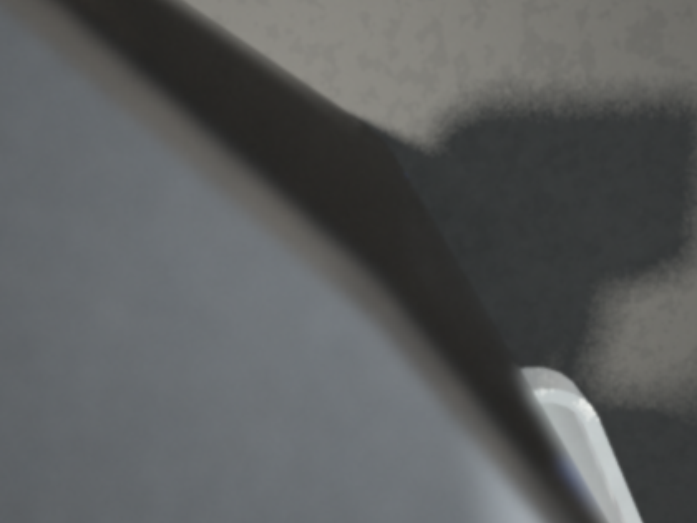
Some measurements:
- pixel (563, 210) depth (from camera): 11.7 cm
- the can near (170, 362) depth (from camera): 0.3 cm
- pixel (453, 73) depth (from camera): 11.2 cm
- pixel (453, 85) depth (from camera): 11.2 cm
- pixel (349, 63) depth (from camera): 11.3 cm
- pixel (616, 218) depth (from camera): 11.7 cm
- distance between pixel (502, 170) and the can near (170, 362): 12.3 cm
